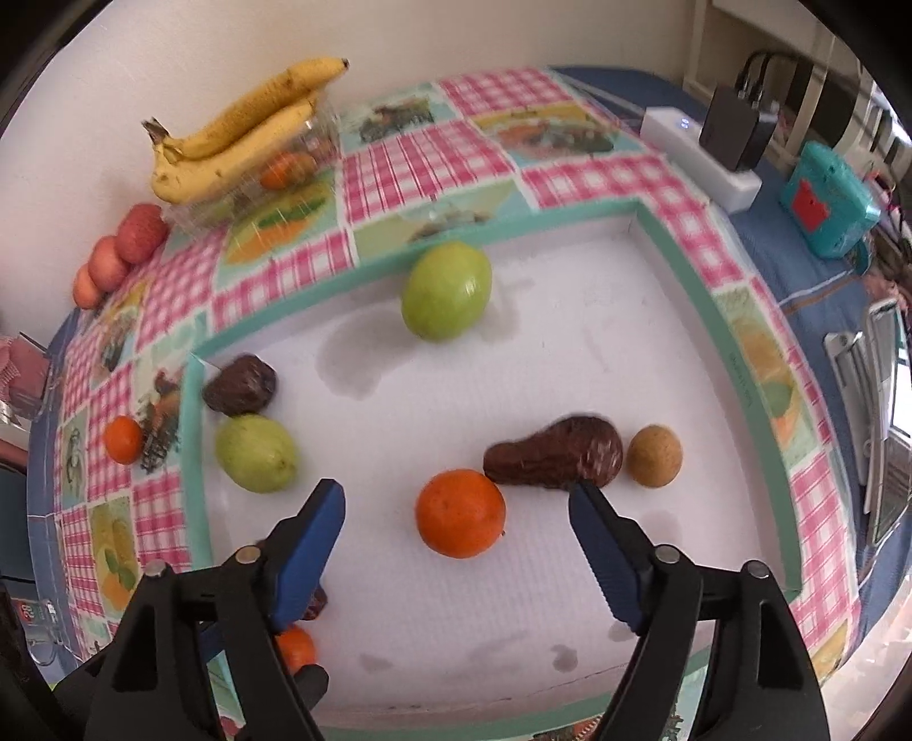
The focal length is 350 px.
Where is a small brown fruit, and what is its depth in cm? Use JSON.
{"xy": [655, 456], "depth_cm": 12.5}
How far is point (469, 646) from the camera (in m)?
0.13
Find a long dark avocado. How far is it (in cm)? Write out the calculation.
Pixel: (556, 459)
Endpoints: (551, 423), (555, 488)
Size in pixels = √((555 - 551)² + (488 - 423)²) = 65 px
Actual size ≈ 2.5 cm
Depth = focal length · actual size / size in pixels = 350 · 2.5 / 65 = 13.5 cm
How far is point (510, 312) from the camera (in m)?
0.18
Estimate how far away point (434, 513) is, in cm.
12.6
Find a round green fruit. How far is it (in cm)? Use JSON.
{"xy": [446, 298], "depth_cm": 15.1}
